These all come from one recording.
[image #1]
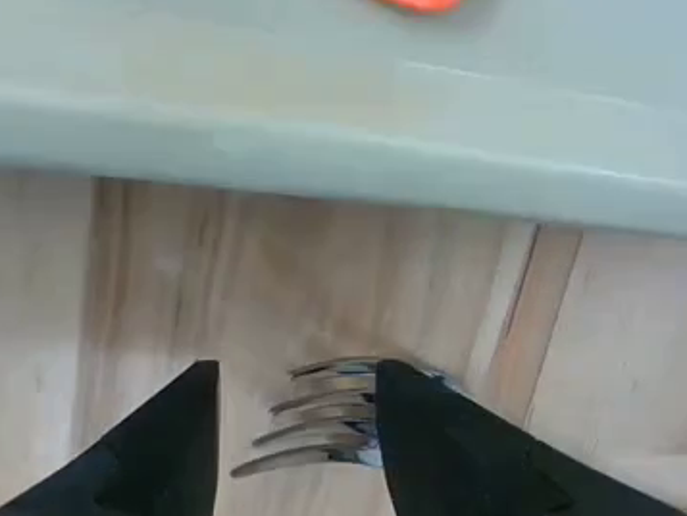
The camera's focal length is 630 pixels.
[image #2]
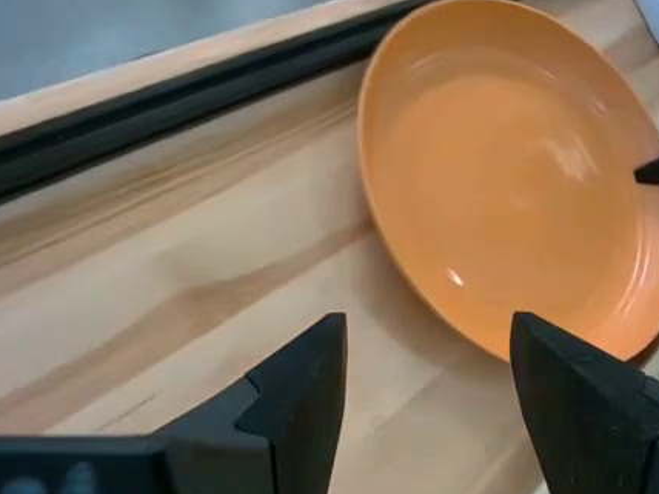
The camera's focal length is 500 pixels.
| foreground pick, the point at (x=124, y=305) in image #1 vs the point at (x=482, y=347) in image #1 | the point at (x=124, y=305) in image #1 |
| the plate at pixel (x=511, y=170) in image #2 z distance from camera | 33.1 centimetres |
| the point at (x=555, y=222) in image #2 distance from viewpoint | 33.0 centimetres |
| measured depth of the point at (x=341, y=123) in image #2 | 30.0 centimetres |
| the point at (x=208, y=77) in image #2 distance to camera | 27.0 centimetres |
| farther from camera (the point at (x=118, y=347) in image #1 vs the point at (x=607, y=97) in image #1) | the point at (x=607, y=97) in image #1 |
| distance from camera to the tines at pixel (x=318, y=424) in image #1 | 13.1 centimetres |
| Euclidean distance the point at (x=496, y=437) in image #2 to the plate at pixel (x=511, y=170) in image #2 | 17.5 centimetres |
